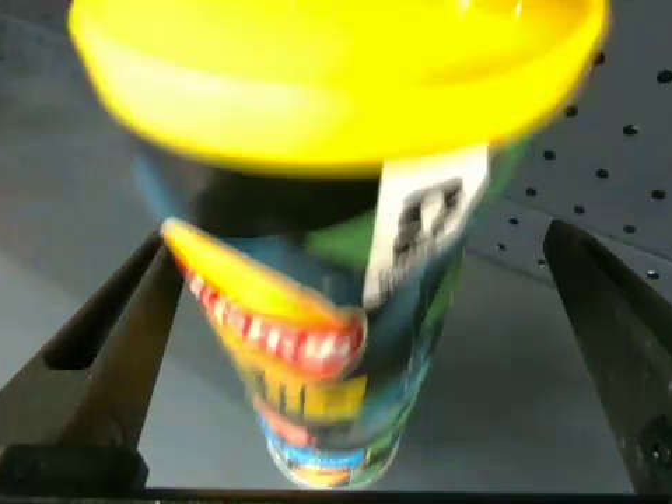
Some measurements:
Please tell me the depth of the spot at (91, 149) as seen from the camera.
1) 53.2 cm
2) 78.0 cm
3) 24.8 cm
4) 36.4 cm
4
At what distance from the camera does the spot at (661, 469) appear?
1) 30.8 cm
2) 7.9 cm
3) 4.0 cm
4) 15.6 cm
2
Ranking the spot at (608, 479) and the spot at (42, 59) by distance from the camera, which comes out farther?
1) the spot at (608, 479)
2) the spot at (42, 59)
2
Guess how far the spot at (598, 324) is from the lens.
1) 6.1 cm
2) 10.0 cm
2
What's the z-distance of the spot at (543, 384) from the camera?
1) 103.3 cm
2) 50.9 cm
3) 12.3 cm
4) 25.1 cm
4
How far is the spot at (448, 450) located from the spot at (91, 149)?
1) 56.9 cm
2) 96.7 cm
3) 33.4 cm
3
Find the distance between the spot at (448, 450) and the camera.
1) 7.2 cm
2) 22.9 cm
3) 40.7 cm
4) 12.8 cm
2
